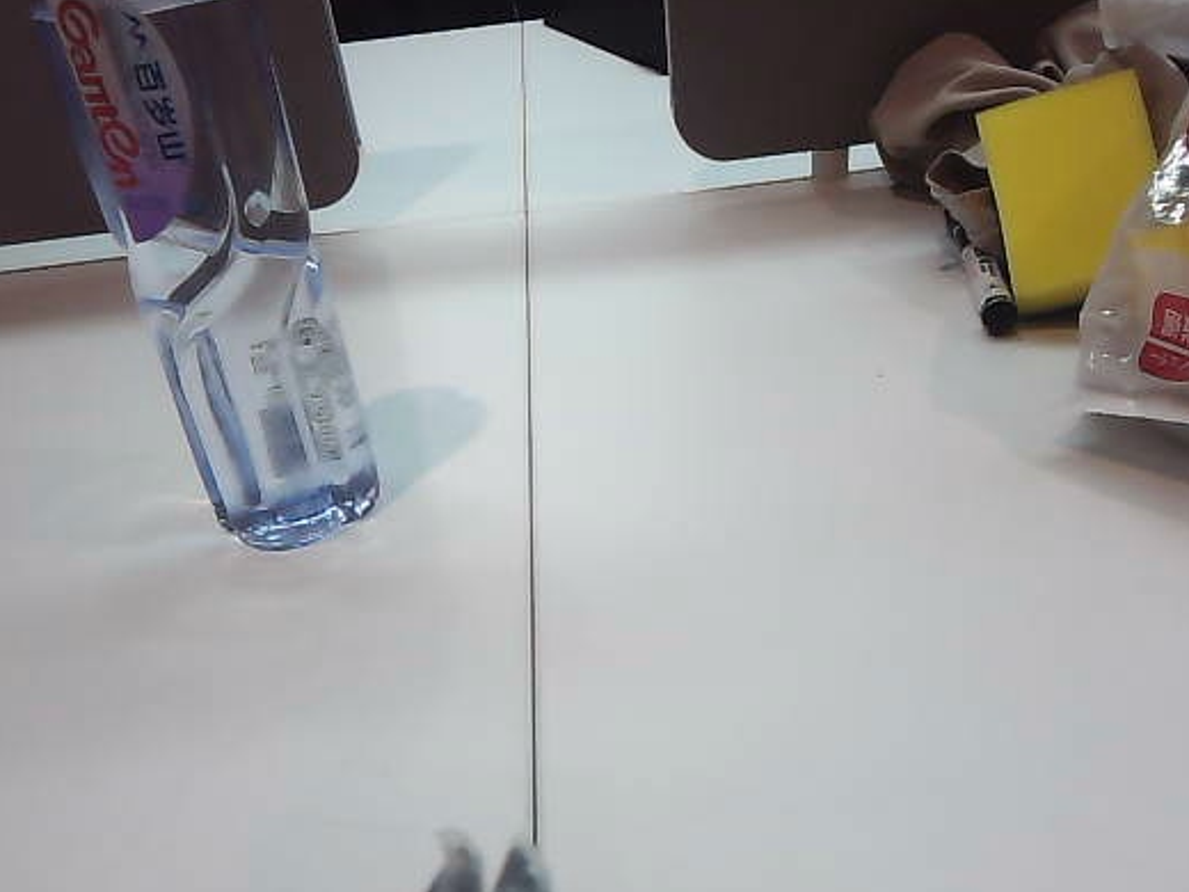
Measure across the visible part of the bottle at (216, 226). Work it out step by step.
Actual size ≈ 5.5 cm
Opposite edges: (129, 251), (305, 202)
Size in pixels = √((305 − 129)² + (251 − 202)²) = 183 px
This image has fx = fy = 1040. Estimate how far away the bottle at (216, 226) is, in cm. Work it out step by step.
Distance from the camera = focal length × actual size ÷ size in pixels = 1040 × 5.5 ÷ 183 = 31.3 cm
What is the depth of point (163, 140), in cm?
30.0
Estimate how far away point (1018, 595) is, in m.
0.323
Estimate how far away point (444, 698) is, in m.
0.310
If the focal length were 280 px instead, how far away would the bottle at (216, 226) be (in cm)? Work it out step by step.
Distance from the camera = focal length × actual size ÷ size in pixels = 280 × 5.5 ÷ 183 = 8.4 cm
